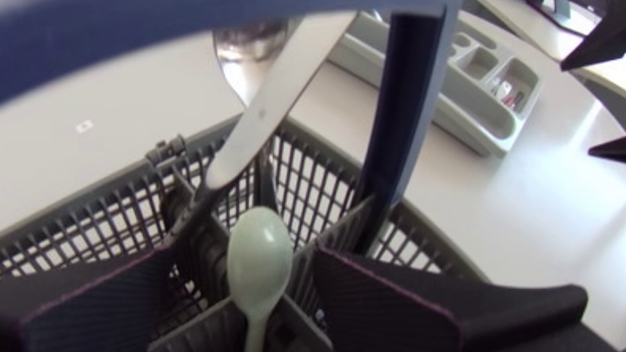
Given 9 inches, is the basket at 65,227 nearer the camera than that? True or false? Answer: true
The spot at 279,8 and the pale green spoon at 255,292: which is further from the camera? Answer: the pale green spoon at 255,292
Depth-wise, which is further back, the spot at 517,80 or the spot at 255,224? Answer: the spot at 517,80
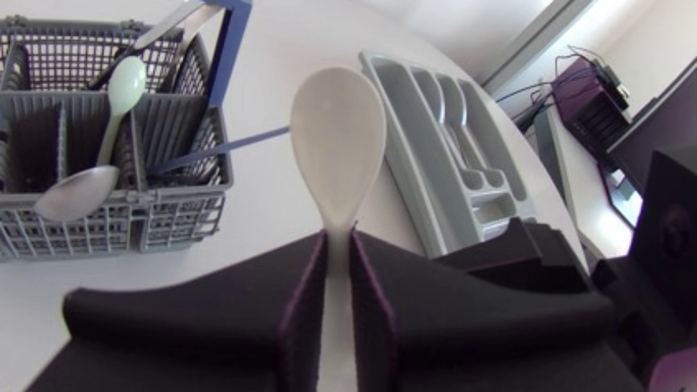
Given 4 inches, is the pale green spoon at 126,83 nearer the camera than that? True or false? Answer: false
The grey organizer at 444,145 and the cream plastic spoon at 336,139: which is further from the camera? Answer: the grey organizer
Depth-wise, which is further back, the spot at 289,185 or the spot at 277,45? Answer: the spot at 277,45
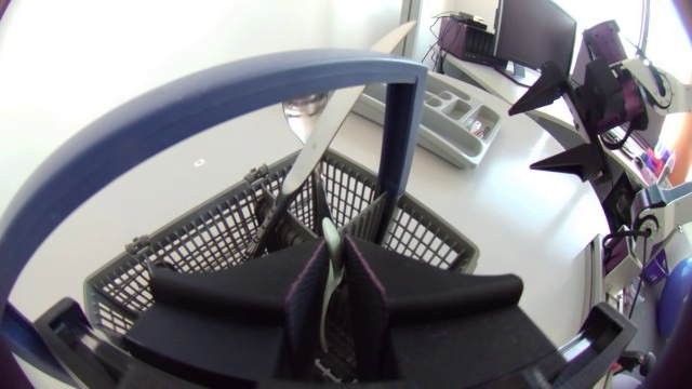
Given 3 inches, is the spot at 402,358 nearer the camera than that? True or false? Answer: true
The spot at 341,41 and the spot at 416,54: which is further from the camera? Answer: the spot at 416,54
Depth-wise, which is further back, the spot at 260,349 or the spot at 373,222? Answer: the spot at 373,222
